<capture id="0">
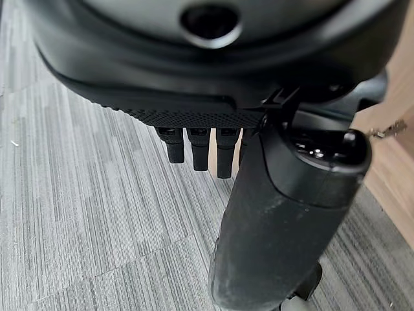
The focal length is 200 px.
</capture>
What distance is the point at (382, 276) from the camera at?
0.496 metres from the camera.
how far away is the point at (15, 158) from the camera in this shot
It's roughly 0.780 metres from the lens.
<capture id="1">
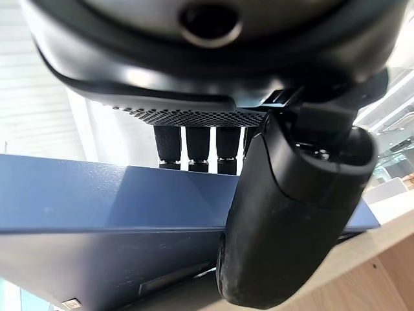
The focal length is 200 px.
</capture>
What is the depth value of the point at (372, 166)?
It's 0.061 metres away.
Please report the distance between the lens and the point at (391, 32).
Depth: 0.049 metres.
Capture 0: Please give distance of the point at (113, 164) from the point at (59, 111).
Roughly 0.401 metres.
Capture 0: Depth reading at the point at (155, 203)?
Around 0.638 metres.
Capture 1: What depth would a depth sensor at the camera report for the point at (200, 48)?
It's 0.049 metres away.
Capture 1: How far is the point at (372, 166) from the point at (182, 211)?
Best guess: 0.083 metres.
